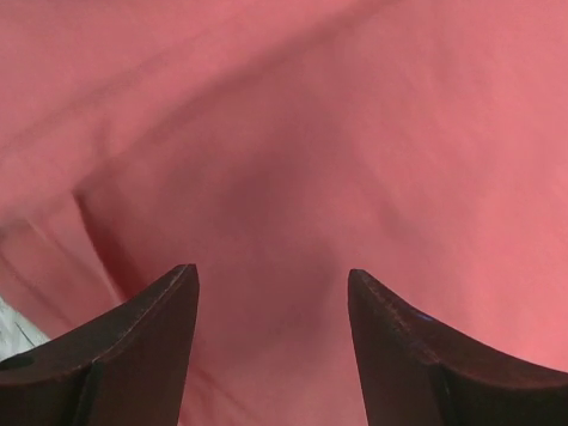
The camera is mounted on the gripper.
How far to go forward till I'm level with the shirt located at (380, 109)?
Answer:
About 4.2cm along the axis.
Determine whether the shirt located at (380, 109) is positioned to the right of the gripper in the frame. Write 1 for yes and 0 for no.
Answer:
1
